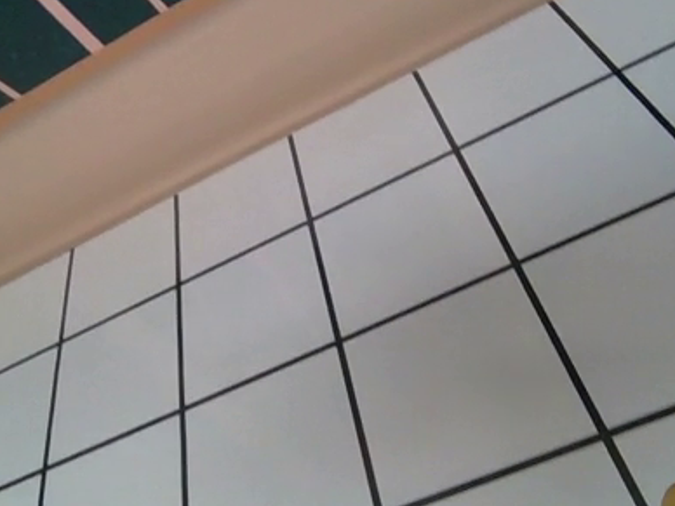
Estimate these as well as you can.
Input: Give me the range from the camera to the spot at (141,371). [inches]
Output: Approximately 17 in
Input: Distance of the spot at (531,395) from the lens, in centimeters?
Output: Approximately 30 cm
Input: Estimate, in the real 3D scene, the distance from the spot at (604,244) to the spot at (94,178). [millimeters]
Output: Approximately 385 mm
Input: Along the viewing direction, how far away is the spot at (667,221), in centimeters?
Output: Approximately 33 cm
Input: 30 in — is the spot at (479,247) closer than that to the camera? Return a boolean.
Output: True
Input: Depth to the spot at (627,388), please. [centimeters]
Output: Approximately 29 cm
